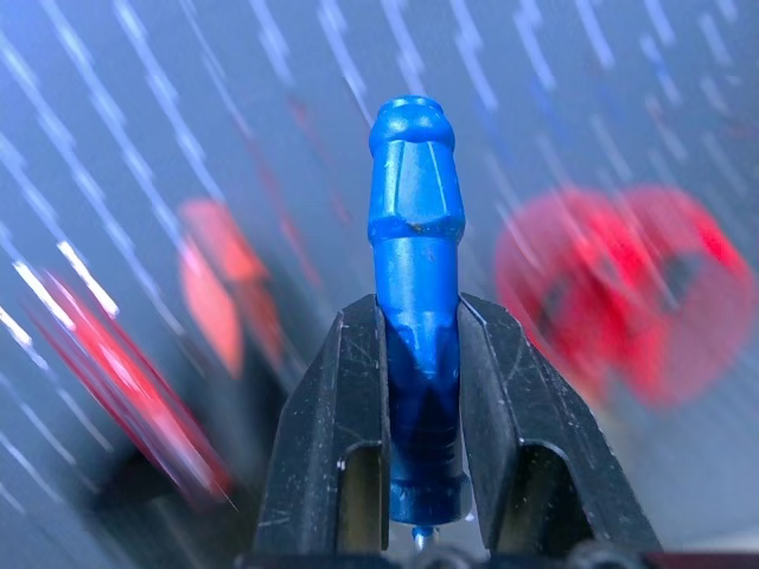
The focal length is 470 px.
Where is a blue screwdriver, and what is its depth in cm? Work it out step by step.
Pixel: (413, 343)
Edge pixels: (414, 96), (421, 525)
Size in pixels = √((421 − 414)² + (525 − 96)²) = 429 px
True size ≈ 8.9 cm
Distance from the camera = focal length × true size / size in pixels = 470 × 8.9 / 429 = 9.8 cm
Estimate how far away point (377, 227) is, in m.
0.096
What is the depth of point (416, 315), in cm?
9.0
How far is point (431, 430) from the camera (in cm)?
8.9
